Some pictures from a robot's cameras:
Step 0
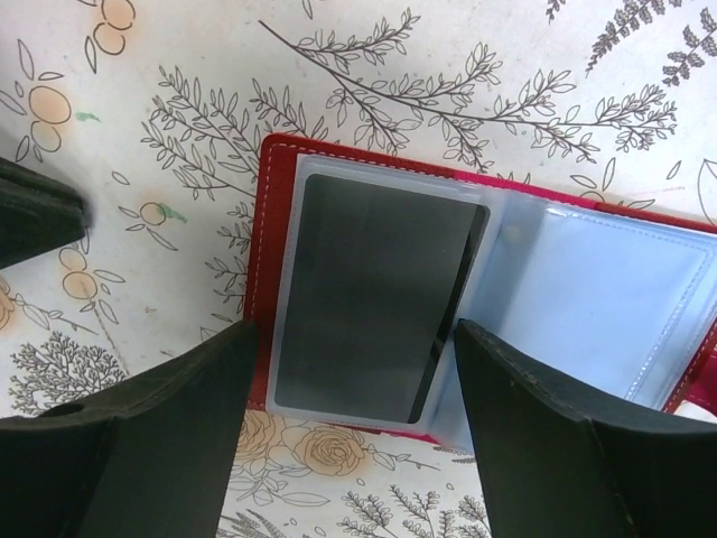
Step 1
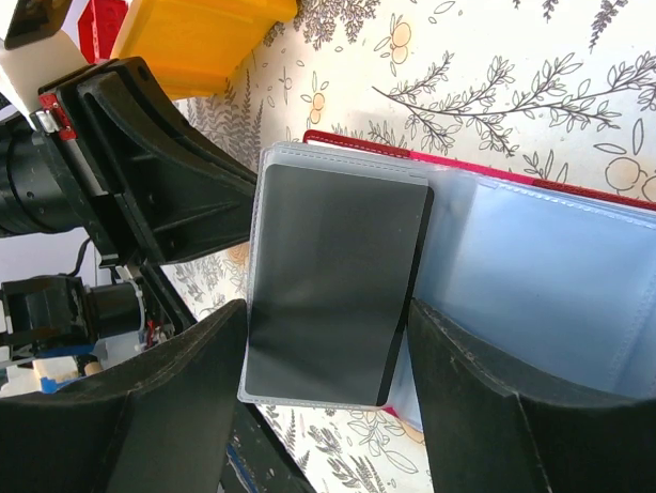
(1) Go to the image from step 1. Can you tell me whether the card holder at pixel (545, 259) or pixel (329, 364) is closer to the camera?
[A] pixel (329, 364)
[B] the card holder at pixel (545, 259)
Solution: [B]
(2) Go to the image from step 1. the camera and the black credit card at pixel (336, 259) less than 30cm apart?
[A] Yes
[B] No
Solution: [A]
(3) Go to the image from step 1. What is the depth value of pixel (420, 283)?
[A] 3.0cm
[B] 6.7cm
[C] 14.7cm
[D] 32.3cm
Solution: [C]
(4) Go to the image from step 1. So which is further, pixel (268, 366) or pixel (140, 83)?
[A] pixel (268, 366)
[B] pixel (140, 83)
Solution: [B]
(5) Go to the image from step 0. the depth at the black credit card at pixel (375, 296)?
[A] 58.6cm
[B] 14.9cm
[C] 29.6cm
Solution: [B]
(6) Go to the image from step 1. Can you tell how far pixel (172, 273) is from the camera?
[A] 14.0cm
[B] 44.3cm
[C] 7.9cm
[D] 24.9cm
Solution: [B]
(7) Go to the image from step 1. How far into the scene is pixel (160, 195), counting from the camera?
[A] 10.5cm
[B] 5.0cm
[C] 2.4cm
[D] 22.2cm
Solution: [D]
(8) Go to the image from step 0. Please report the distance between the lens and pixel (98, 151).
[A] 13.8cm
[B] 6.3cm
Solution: [A]
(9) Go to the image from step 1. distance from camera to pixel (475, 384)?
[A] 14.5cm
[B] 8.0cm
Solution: [B]
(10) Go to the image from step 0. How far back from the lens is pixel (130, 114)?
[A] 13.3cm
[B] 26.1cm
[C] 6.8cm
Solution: [A]
